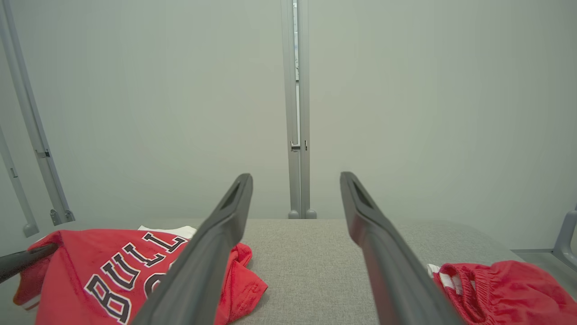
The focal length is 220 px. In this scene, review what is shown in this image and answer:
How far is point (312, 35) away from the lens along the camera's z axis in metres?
0.68

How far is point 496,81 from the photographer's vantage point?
0.66 metres

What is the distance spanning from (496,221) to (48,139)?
5.717 ft

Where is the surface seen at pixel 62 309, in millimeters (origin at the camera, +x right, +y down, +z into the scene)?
(-234, 153, 215)

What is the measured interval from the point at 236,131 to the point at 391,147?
0.53 m

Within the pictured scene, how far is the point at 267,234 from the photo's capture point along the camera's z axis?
45.9 cm

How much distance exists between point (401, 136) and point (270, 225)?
531mm

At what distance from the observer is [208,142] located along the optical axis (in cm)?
79.2

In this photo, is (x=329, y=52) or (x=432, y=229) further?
(x=329, y=52)

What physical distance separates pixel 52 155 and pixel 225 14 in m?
0.89

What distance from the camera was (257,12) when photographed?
0.68 m

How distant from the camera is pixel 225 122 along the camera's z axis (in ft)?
2.52

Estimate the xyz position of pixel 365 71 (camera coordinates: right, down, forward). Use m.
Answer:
(0.247, -0.285, 0.695)

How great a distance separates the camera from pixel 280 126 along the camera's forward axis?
75.8 centimetres

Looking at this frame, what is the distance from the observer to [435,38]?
0.65m

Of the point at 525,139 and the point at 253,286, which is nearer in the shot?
the point at 253,286

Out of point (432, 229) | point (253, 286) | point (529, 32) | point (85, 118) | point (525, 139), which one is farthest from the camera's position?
point (85, 118)

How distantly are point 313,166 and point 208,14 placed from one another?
601 mm

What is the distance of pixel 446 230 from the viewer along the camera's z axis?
46.4 cm

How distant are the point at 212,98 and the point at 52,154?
72.6 cm

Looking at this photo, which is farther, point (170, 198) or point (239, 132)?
point (170, 198)

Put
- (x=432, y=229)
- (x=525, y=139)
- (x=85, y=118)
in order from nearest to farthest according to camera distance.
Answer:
(x=432, y=229)
(x=525, y=139)
(x=85, y=118)

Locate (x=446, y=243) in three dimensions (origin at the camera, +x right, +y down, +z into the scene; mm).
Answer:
(304, 154, 414)
